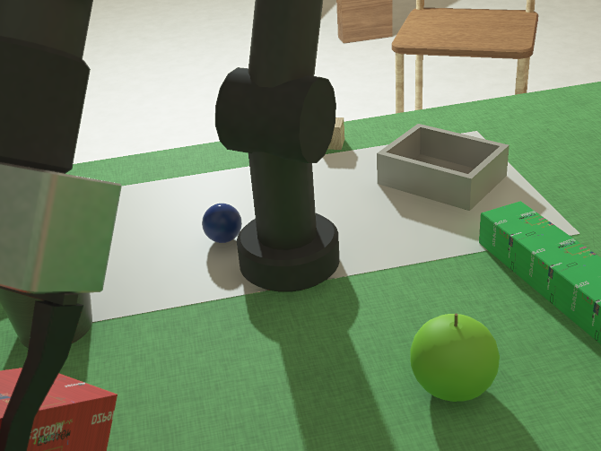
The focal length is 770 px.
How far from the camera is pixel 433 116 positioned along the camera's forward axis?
3.294 ft

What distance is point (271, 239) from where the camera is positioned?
693 mm

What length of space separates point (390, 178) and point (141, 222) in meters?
0.27

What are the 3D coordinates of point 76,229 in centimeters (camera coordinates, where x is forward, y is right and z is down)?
(37.1, -10.7, 0.2)

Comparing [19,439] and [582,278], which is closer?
[19,439]

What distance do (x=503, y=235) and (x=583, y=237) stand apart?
9.9 cm

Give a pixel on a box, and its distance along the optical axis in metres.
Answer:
(575, 281), 0.628 metres

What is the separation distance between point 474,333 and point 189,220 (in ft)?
1.22

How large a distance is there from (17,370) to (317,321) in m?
0.27

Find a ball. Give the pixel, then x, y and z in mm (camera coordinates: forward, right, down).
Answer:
(222, 222), at (751, -76, -3)

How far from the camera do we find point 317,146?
0.65 meters

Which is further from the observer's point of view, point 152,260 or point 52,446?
point 152,260

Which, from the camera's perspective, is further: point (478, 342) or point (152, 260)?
point (152, 260)

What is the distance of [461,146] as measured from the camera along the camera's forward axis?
2.841 ft

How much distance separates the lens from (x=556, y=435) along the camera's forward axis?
54.0 cm

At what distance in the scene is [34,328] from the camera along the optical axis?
37.1 cm

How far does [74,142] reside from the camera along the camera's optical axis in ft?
1.31

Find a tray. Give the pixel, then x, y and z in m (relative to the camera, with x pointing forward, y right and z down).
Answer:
(447, 156), at (0.885, 0.168, -0.079)

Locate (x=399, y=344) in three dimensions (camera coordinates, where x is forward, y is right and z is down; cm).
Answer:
(63.1, 8.1, 9.7)

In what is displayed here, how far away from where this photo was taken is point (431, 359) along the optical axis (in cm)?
54.6
